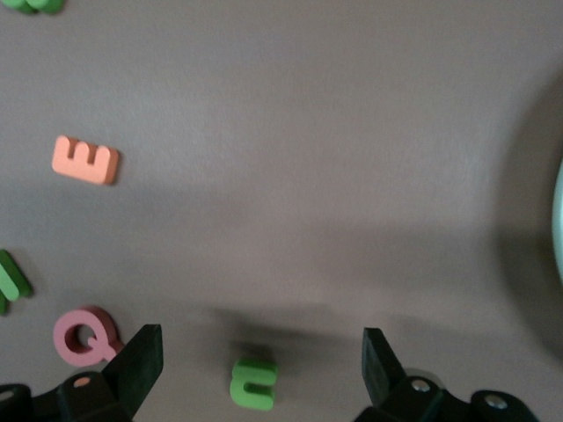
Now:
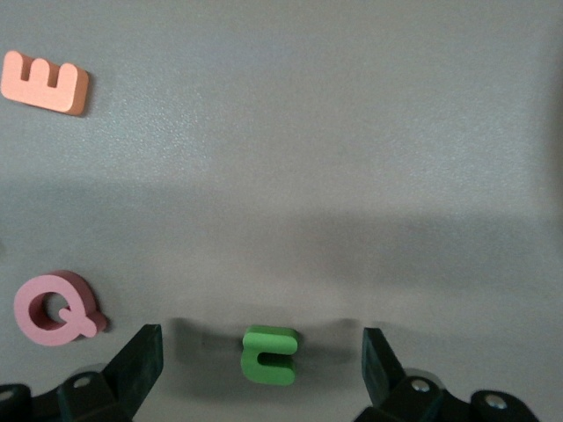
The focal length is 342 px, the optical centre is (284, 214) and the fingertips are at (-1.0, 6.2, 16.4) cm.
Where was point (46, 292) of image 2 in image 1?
[77, 323]
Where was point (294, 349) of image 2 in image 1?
[273, 380]
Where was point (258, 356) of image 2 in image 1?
[244, 385]
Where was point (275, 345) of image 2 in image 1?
[258, 377]
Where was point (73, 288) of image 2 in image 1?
[99, 321]
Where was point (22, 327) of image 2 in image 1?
[59, 351]
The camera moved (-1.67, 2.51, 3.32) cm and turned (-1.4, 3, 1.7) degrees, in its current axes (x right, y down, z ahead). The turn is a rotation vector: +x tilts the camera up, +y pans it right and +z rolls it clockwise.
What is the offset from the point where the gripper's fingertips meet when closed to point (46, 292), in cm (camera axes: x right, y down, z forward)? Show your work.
Same point in image 1: (77, 323)
Lens distortion: small
With the camera's turn undone = (77, 323) rotated by (1.4, -3, -1.7) degrees = (57, 324)
Disparity in y = 324 - 292 = 32 px
Pixels from centre = 324 - 214 = 110 px
Depth = (focal length * move down - pixels from centre * move ahead) / disparity = (342 * 2.51 - 110 * 3.32) / 32 = (858.42 - 365.2) / 32 = 493.22 / 32 = 15.4 cm
Right of the camera: about -10.9 cm
Down from the camera: about 3.5 cm
Offset = (right, down, depth) - fingertips = (-10.9, 3.5, 15.4) - (-1.0, 6.2, 16.4) = (-9.9, -2.7, -1.0) cm
If I closed now, would that point be between the fingertips? no
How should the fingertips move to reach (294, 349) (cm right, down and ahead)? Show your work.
Same point in image 1: (273, 380)
Lens distortion: small
With the camera's turn undone = (273, 380) rotated by (1.4, -3, -1.7) degrees = (260, 371)
Disparity in x = 260 - 294 = -34 px
Pixels from centre = 260 - 284 = -24 px
Depth = (focal length * move right - pixels from centre * move ahead) / disparity = (342 * (-1.67) - (-24) * 3.32) / (-34) = (-571.14 - (-79.68)) / (-34) = -491.46 / (-34) = 14.5 cm
Right of the camera = (x - centre x) * depth / focal length = (294 - 284) * 14.5 / 342 = 0.4 cm
Down from the camera = (y - centre y) * depth / focal length = (349 - 214) * 14.5 / 342 = 5.7 cm
Offset = (right, down, depth) - fingertips = (0.4, 5.7, 14.5) - (-1.0, 6.2, 16.4) = (1.4, -0.5, -1.9) cm
If I closed now, would that point be between the fingertips? yes
